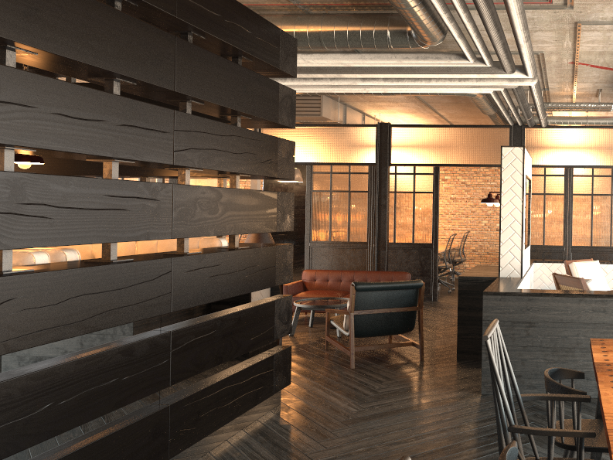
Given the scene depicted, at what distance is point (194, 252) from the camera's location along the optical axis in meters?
4.11

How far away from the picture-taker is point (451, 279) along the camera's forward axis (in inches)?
532

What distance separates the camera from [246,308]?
4557 mm

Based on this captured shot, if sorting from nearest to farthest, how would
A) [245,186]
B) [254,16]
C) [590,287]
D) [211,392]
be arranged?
1. [211,392]
2. [254,16]
3. [590,287]
4. [245,186]

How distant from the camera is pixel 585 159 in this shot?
8474 mm

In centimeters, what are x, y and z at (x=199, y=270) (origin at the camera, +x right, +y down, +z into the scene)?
(-56, 22, 403)

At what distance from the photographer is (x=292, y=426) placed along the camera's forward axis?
463 cm

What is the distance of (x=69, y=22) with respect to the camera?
309cm

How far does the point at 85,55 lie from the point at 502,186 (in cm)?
396

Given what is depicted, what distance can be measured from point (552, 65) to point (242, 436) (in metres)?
4.79

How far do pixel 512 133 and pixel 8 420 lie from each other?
24.4ft

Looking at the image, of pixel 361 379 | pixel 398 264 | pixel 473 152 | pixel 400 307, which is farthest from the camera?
pixel 398 264

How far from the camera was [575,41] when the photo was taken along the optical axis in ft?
18.4

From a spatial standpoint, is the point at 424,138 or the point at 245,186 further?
the point at 245,186

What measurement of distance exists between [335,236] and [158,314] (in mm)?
7436

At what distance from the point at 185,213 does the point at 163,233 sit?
210mm

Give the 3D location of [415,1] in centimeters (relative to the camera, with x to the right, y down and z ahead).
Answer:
(65, -143, 401)

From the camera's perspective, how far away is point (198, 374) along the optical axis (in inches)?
164

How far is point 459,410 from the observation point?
4.67m

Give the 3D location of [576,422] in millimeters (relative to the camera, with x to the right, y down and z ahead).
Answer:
(1108, 829, 2557)

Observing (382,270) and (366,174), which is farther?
(366,174)

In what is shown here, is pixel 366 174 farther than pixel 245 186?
No

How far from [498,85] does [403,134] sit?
3427 millimetres
